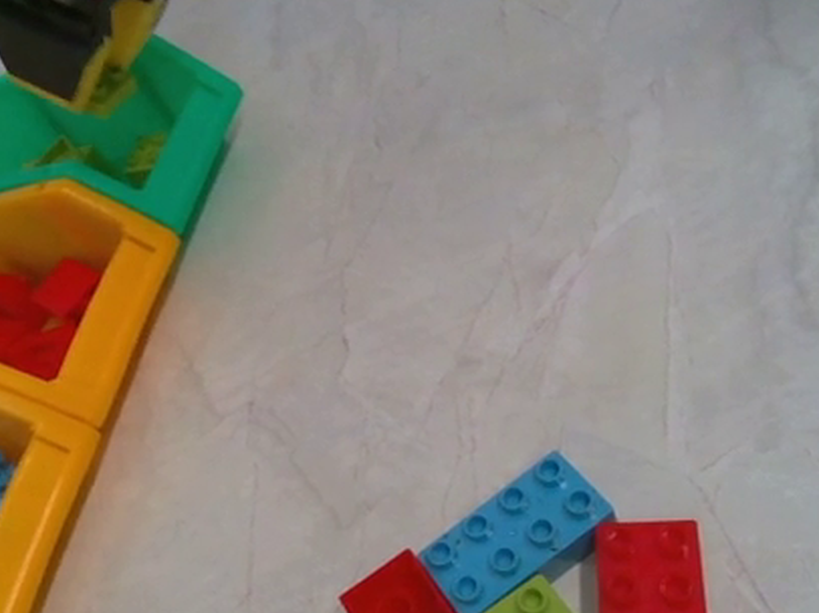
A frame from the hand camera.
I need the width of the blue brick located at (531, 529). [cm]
about 3.4 cm
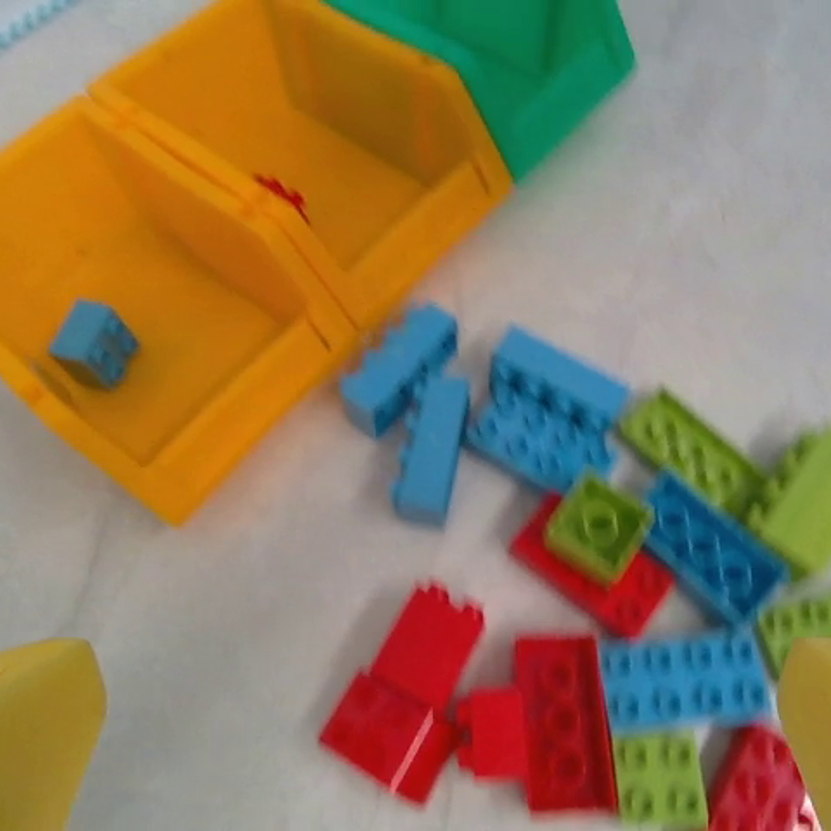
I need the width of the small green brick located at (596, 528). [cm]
about 3.4 cm
